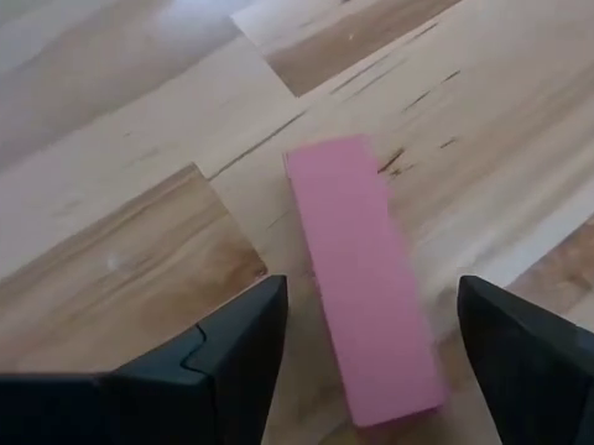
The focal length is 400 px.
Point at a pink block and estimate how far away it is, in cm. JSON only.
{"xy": [394, 383], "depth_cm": 10.0}
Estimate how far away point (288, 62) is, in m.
0.143
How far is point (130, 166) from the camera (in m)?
0.131
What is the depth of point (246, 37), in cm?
14.6
